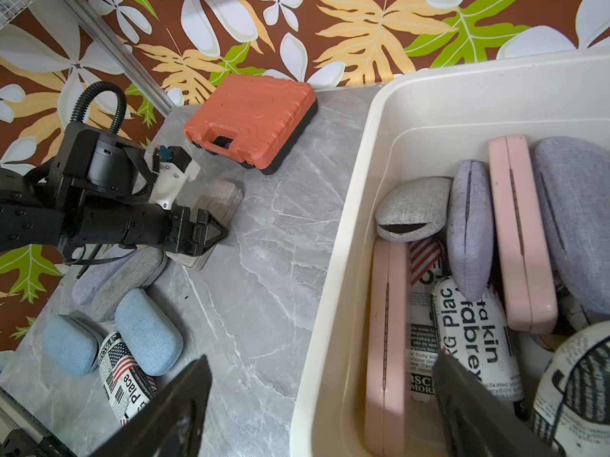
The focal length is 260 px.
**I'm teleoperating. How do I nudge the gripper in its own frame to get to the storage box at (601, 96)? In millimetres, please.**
right 231, then up 84, then forward 170

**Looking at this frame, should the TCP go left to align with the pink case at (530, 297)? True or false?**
false

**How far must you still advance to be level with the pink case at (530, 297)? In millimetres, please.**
84

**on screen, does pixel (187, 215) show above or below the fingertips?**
above

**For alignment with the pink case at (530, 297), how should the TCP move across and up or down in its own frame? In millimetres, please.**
right 155, then down 37

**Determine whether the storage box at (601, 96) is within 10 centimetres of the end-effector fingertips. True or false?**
false

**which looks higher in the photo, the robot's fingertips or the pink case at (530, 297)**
the pink case at (530, 297)

